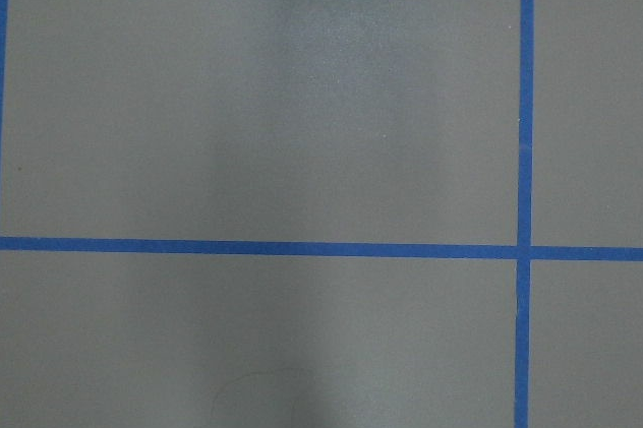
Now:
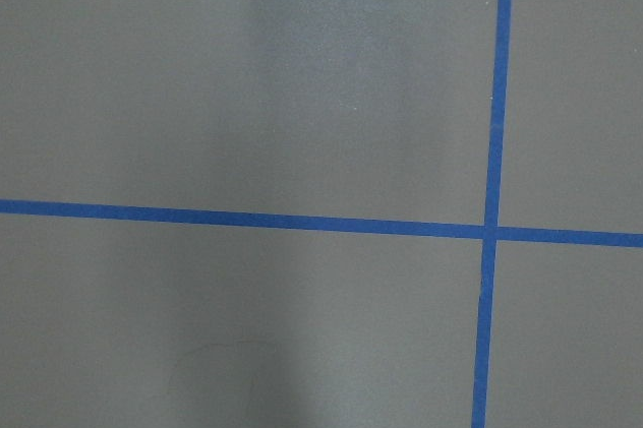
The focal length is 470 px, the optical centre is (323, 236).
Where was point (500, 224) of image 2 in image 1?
[533, 243]
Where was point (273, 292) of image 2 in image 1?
[310, 319]
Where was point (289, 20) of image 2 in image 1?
[316, 54]
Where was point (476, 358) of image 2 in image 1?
[515, 378]
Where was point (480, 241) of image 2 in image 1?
[514, 261]
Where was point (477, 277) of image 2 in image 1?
[513, 297]
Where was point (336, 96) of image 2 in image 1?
[365, 124]
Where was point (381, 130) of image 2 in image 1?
[410, 156]
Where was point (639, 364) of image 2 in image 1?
out of view
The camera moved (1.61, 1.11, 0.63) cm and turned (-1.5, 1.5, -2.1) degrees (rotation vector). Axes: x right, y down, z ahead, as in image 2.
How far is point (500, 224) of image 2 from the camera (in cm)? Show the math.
Same point in image 1: (533, 243)
Lens distortion: small
With the camera's turn undone = (533, 243) rotated by (1.5, -1.5, 2.1) degrees = (518, 238)
Parallax in x = 518 - 500 = 18 px
Pixels from centre = 518 - 323 = 195 px
Depth = (focal length * move right - pixels from centre * move ahead) / parallax = (470 * 1.61 - 195 * 0.63) / 18 = (756.7 - 122.85) / 18 = 633.85 / 18 = 35.2 cm
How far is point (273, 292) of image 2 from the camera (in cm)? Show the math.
Same point in image 1: (310, 319)
Lens distortion: small
With the camera's turn undone = (310, 319) rotated by (1.5, -1.5, 2.1) degrees = (295, 306)
Parallax in x = 295 - 273 = 22 px
Pixels from centre = 295 - 323 = -28 px
Depth = (focal length * move right - pixels from centre * move ahead) / parallax = (470 * 1.61 - (-28) * 0.63) / 22 = (756.7 - (-17.64)) / 22 = 774.34 / 22 = 35.2 cm
